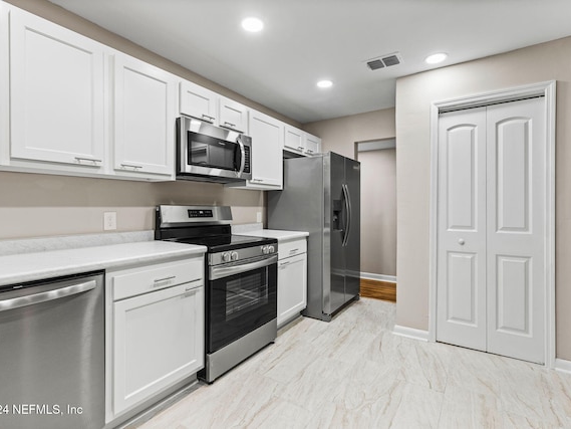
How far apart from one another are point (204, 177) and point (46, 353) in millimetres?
1653

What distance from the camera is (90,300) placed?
1.53 meters

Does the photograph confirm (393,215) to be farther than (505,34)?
Yes

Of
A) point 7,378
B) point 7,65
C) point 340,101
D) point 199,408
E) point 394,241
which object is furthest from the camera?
point 394,241

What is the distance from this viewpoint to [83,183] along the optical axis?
213 centimetres

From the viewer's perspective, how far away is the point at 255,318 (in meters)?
2.51

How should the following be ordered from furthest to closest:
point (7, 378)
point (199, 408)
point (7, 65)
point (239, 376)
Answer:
1. point (239, 376)
2. point (199, 408)
3. point (7, 65)
4. point (7, 378)

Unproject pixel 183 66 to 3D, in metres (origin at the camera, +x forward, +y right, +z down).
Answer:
(2.82, -0.94, -1.35)

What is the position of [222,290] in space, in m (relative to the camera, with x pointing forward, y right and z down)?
(2.19, -0.45, 0.54)

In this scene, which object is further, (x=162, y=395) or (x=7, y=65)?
(x=162, y=395)

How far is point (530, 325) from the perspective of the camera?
7.85ft

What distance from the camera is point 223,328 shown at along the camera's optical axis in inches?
86.7

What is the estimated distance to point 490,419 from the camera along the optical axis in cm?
175

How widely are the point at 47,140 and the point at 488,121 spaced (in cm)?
316

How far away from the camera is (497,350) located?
8.24ft

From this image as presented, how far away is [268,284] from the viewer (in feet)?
8.77

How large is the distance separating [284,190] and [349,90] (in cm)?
133

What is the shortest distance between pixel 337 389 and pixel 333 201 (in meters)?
1.87

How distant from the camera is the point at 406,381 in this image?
7.06 ft

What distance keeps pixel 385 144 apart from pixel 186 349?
4.26 m

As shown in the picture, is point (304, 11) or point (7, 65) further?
point (304, 11)

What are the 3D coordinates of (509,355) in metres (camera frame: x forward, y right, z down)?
(2.47, 1.84, 1.16)

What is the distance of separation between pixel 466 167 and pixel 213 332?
247 centimetres
